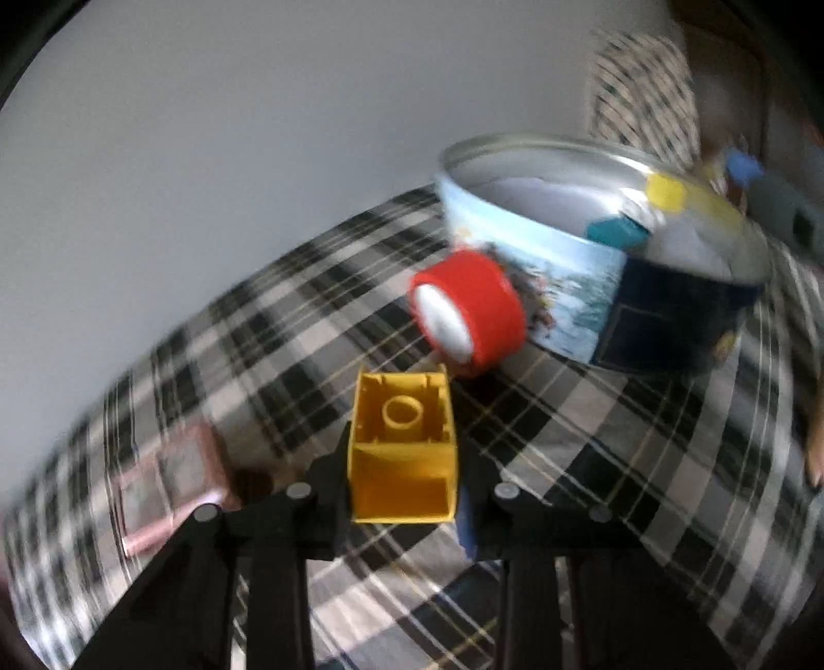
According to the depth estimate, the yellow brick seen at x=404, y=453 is 9.0 cm from the camera.
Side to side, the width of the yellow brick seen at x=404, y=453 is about 3.3 cm.
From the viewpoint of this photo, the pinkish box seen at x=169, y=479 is 10.5 cm away.
